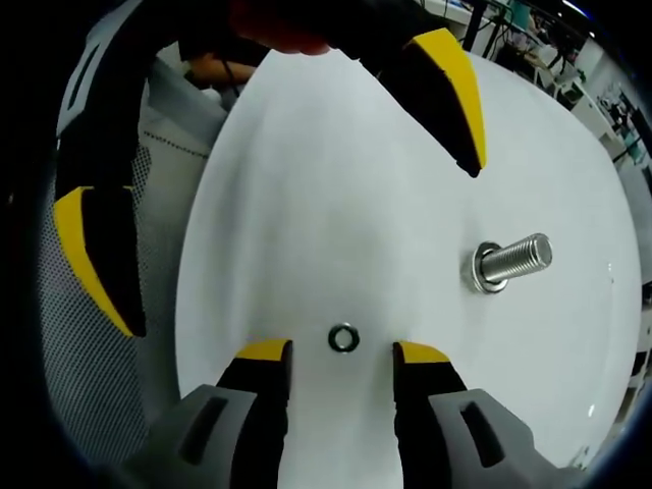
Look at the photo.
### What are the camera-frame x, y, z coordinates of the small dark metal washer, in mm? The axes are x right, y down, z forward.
6, 61, 123

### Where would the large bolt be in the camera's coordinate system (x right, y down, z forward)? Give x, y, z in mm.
96, 9, 103

